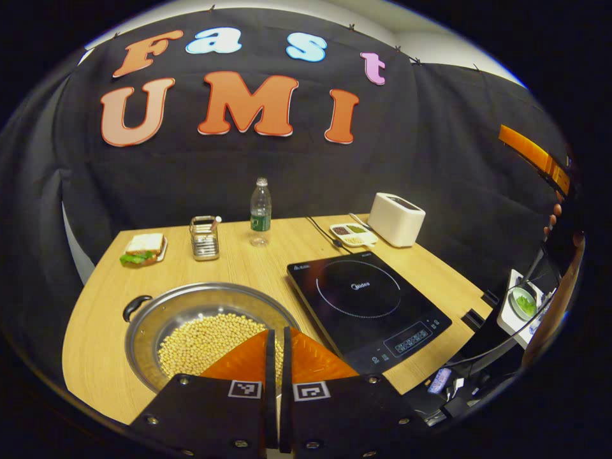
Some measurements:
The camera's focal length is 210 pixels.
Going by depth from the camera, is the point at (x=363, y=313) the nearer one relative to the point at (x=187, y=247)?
yes
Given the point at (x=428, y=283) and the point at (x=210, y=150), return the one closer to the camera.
The point at (x=428, y=283) is nearer.
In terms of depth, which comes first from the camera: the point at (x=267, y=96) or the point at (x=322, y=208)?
The point at (x=267, y=96) is closer.
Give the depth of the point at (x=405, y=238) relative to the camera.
Roughly 25.3 in.
